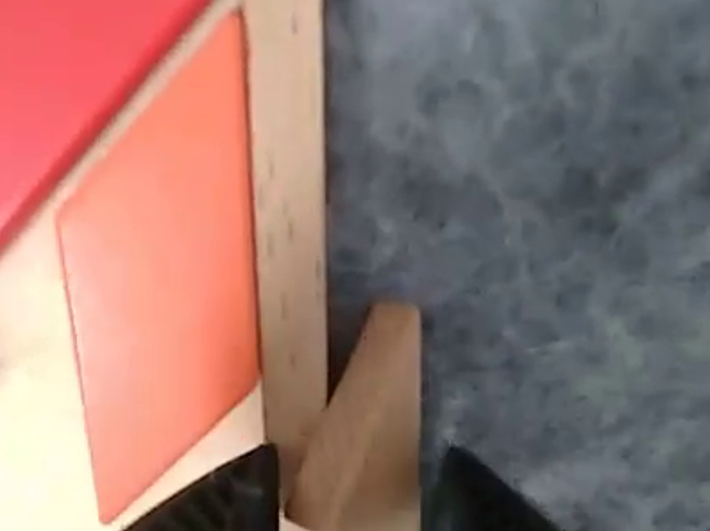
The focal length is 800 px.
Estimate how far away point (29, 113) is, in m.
0.10
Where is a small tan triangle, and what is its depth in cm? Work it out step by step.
Pixel: (356, 481)
Edge pixels: (312, 439), (419, 439)
Span in the image = 419 - 312 = 107 px
True span ≈ 1.6 cm
Depth = focal length * true span / span in the image = 800 * 1.6 / 107 = 12.0 cm
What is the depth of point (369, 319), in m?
0.12
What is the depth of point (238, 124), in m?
0.10
